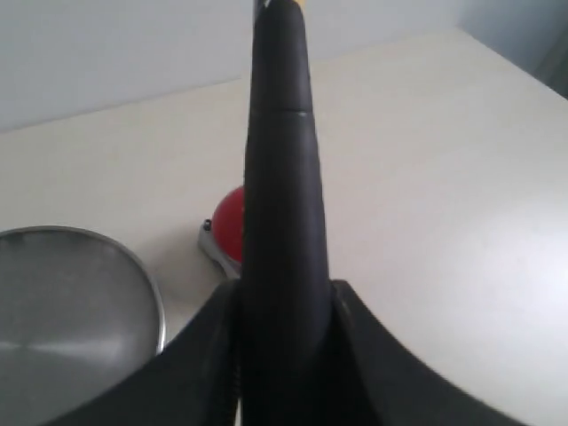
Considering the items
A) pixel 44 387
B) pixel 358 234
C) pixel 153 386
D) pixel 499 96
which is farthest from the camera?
pixel 499 96

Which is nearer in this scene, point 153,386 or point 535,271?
point 153,386

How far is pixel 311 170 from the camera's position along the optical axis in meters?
0.108

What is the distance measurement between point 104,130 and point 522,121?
0.575 metres

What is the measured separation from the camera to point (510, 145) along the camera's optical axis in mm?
603

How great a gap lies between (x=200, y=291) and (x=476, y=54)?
2.152 feet

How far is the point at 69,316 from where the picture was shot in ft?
1.124

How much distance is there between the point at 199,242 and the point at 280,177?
0.309 meters

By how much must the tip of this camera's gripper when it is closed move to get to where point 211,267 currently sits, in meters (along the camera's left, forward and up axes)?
(0.066, 0.276, -0.035)

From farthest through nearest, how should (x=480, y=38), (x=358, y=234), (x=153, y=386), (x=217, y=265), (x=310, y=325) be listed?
(x=480, y=38) > (x=358, y=234) > (x=217, y=265) > (x=310, y=325) > (x=153, y=386)

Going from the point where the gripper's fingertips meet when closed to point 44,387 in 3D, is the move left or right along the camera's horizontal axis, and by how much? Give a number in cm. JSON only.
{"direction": "left", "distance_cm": 16.8}

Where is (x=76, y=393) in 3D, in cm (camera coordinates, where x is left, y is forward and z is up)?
(14.3, 30.7, -13.9)

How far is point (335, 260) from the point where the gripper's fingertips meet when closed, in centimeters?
31.2

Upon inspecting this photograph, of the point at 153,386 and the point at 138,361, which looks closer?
the point at 153,386

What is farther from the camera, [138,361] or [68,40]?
[68,40]

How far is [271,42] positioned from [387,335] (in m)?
0.086

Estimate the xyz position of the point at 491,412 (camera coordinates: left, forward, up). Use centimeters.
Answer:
(-2.9, 6.2, -3.1)

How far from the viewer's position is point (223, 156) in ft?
1.634

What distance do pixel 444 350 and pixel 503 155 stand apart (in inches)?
12.34

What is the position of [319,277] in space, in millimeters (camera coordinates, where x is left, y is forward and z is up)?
(-8, 97, -19)

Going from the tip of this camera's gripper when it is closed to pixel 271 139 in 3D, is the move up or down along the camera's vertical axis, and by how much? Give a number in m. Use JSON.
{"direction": "up", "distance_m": 0.045}

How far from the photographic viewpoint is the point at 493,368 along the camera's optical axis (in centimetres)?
37.9

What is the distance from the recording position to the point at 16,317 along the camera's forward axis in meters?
0.339

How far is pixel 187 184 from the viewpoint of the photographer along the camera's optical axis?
0.462m

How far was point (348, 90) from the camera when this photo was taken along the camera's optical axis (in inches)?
24.84

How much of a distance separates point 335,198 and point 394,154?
119 mm

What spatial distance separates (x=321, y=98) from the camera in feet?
1.984
